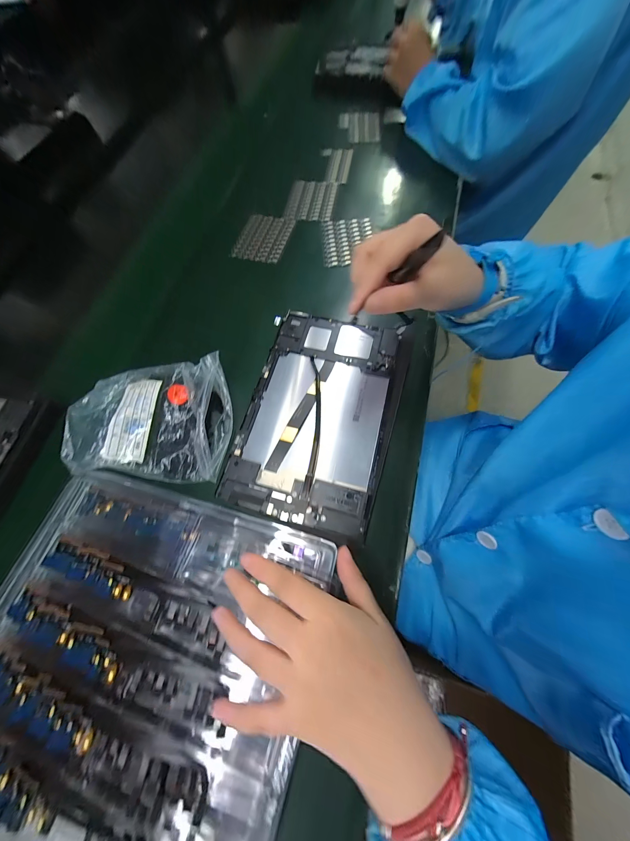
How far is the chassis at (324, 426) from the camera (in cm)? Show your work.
Opposite edges: (343, 321), (287, 525)
Physical size ≈ 22.9 cm
Apparent size = √((343 - 287)² + (525 - 321)²) = 212 px
Focal length ≈ 270 px
Distance from the camera = focal length × physical size / apparent size = 270 × 22.9 / 212 = 29.2 cm
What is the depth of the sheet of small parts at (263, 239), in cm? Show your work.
Opposite edges: (231, 256), (295, 221)
Physical size ≈ 11.8 cm
Apparent size = √((295 - 231)² + (256 - 221)²) = 73 px
Distance from the camera = focal length × physical size / apparent size = 270 × 11.8 / 73 = 43.6 cm
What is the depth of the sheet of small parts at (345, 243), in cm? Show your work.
Opposite edges: (321, 231), (372, 231)
Physical size ≈ 8.0 cm
Apparent size = 372 - 321 = 51 px
Distance from the camera = focal length × physical size / apparent size = 270 × 8.0 / 51 = 42.4 cm
